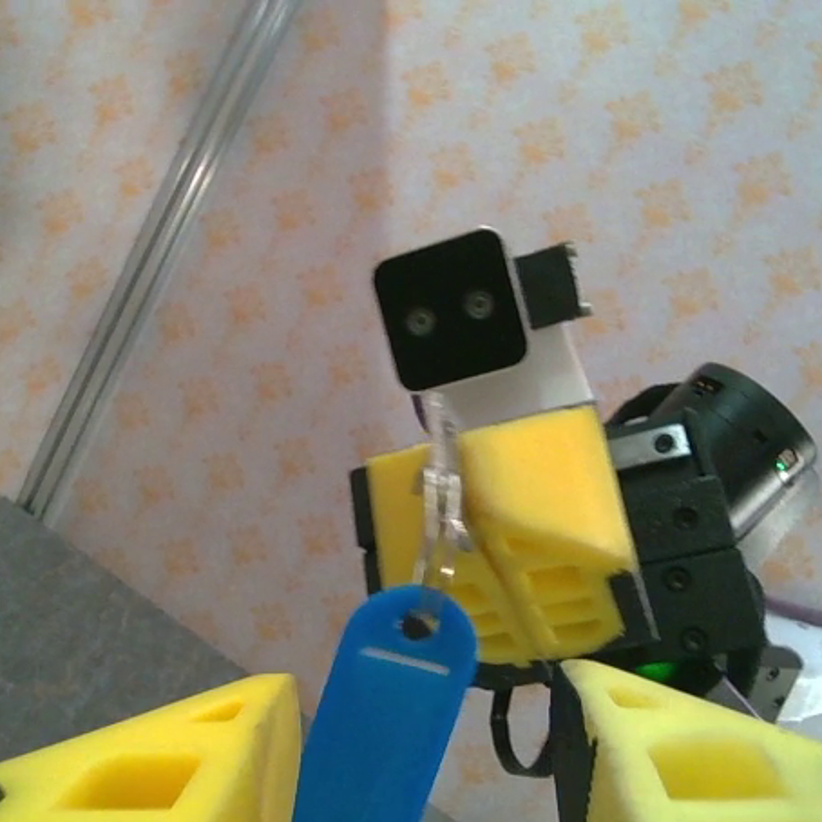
The gripper's remaining advance to be level with the blue plastic tag is 0.8 cm.
Compared with the fingertips, the blue plastic tag sits off to the side by 0.6 cm left.
